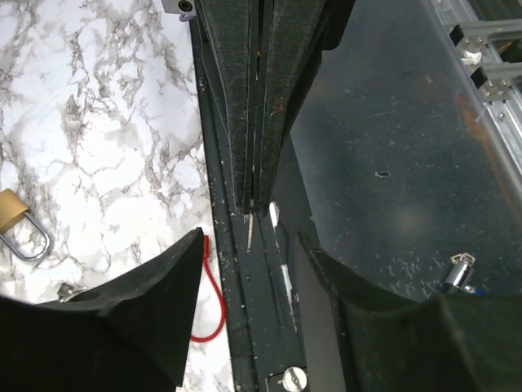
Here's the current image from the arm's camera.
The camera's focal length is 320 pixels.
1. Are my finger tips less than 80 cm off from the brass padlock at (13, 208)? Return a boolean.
True
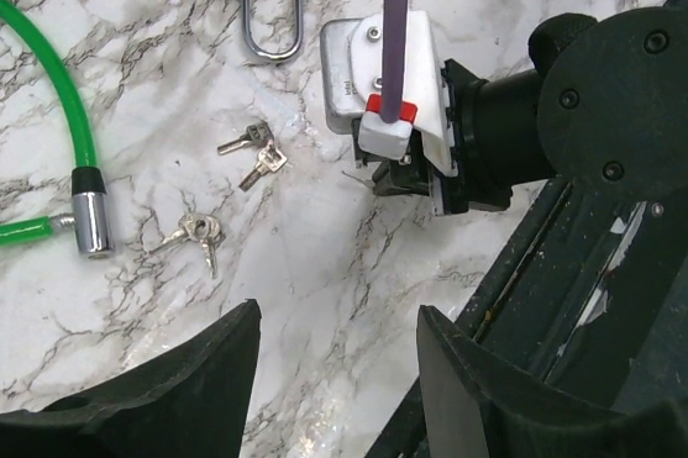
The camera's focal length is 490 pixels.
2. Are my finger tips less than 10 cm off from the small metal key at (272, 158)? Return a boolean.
False
